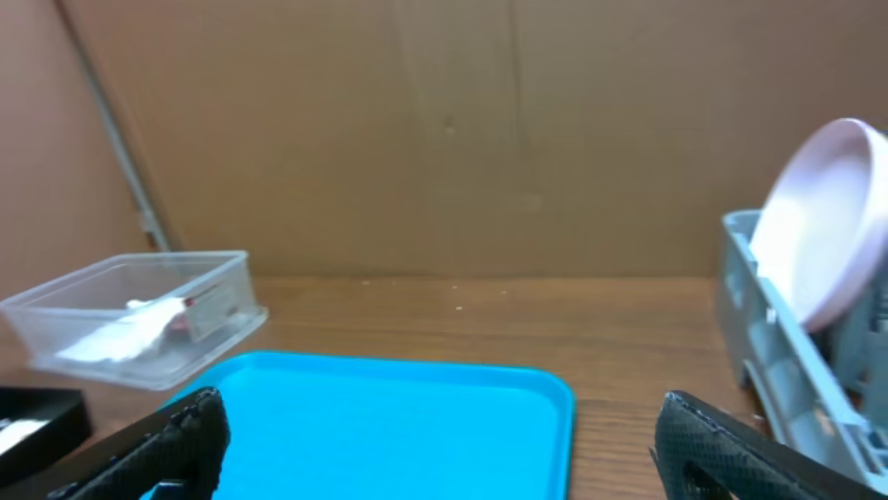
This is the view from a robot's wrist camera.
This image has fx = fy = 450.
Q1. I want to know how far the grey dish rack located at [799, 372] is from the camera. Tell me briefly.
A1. Its depth is about 26 centimetres.

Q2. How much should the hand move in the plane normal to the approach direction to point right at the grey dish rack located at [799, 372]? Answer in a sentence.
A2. Move the gripper 21 centimetres to the right and 10 centimetres down.

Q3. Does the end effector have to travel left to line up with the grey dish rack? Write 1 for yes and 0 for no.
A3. 0

